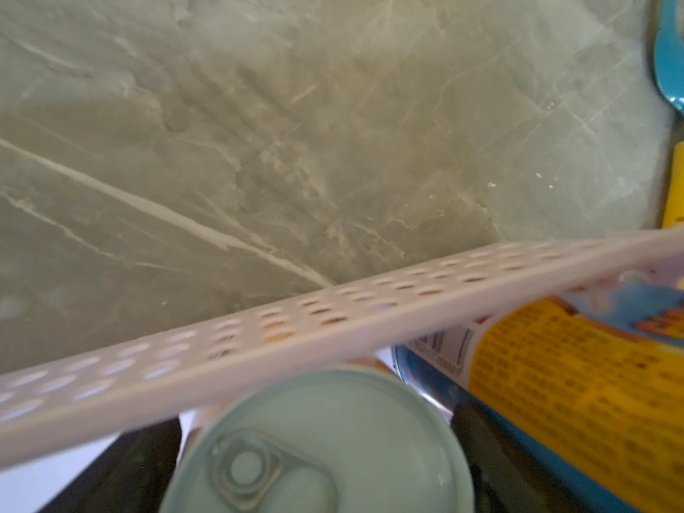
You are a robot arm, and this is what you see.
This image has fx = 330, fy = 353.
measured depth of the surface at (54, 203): 11 centimetres
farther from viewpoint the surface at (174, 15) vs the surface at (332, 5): the surface at (332, 5)
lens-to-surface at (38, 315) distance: 11 centimetres
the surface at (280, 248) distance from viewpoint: 14 centimetres
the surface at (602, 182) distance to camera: 19 centimetres
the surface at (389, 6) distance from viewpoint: 15 centimetres
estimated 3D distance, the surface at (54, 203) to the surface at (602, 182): 26 centimetres
